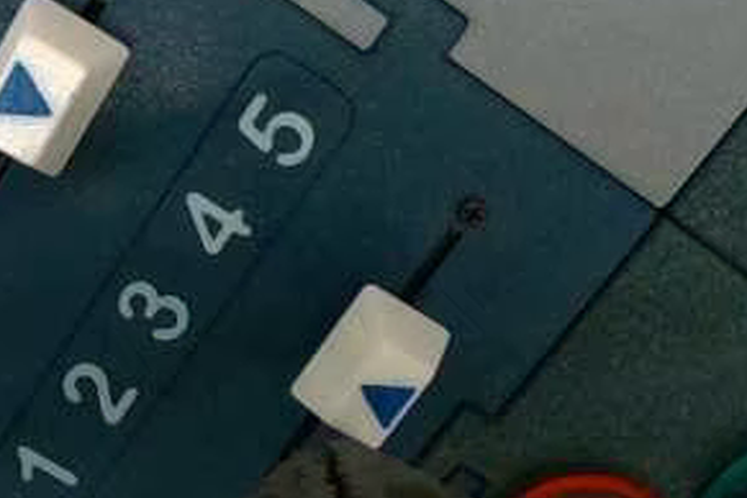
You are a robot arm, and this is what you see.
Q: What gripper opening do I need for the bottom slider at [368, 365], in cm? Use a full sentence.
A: The real-world width of the bottom slider at [368, 365] is close to 1.4 cm.
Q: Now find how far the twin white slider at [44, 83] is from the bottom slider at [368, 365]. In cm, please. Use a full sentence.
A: Between the bottom slider at [368, 365] and the twin white slider at [44, 83], the distance is 5.3 cm.
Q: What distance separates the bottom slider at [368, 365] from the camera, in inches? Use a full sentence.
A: The bottom slider at [368, 365] appears at a camera distance of 5.6 in.
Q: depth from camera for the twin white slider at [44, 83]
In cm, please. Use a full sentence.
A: The twin white slider at [44, 83] appears at a camera distance of 12.8 cm.
